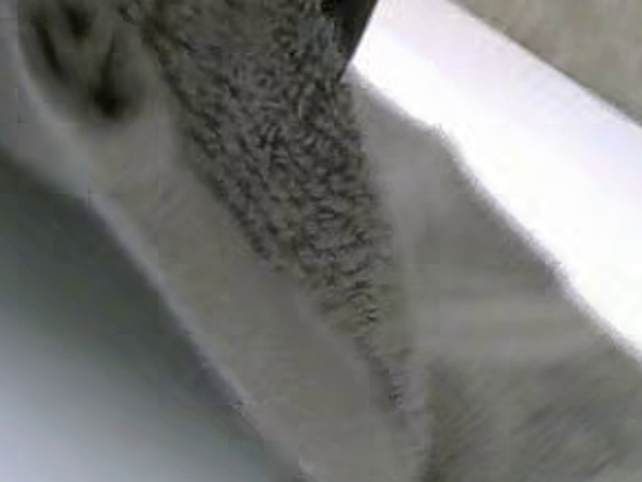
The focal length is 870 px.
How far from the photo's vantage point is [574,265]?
1.727 ft

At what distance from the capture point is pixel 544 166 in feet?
1.998

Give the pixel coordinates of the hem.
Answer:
(282,408)

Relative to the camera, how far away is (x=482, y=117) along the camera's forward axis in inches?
25.04

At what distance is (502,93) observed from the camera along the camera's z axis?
0.675m

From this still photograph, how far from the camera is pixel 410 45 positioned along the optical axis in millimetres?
692

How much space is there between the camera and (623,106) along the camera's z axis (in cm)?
71.5

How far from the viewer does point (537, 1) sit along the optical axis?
0.741 metres
